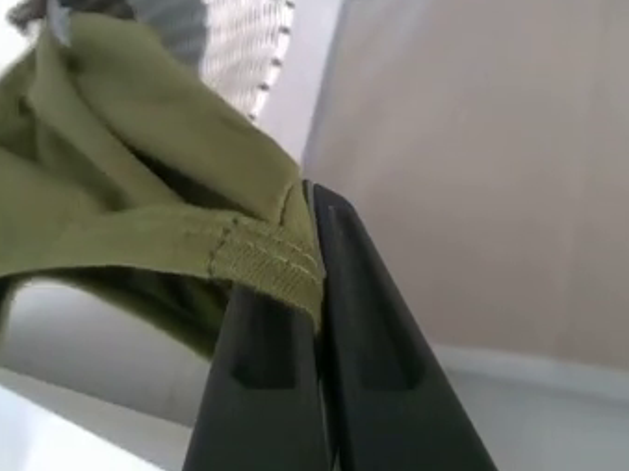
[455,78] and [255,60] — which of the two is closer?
[255,60]

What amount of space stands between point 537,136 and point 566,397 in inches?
16.54

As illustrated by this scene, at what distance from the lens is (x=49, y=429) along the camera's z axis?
1.663ft

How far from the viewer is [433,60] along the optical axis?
1.230m

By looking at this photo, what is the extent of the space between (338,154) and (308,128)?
11.6 centimetres

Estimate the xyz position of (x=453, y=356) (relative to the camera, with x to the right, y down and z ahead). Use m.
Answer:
(0.216, 0.192, 0.986)

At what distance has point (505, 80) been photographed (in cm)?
111.8

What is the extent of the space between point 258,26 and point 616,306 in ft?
2.066

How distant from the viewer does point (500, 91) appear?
3.654 ft

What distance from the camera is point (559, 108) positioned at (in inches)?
40.84

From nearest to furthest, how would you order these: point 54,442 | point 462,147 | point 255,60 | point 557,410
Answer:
point 54,442, point 255,60, point 557,410, point 462,147

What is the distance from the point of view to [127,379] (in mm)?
994

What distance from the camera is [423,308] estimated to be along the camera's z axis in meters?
1.035

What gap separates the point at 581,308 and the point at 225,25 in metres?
0.638

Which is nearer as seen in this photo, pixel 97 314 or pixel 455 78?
pixel 97 314

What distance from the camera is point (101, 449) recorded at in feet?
1.476

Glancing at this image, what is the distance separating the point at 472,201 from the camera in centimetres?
106.0

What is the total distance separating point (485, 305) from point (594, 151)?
0.962ft

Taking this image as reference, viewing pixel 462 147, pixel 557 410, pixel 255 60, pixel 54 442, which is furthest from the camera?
pixel 462 147

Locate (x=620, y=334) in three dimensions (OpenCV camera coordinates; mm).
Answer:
(415, 135, 873)

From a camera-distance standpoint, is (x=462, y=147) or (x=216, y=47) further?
(x=462, y=147)

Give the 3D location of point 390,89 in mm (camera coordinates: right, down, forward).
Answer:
(152, -301, 1256)

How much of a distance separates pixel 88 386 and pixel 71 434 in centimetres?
49.1
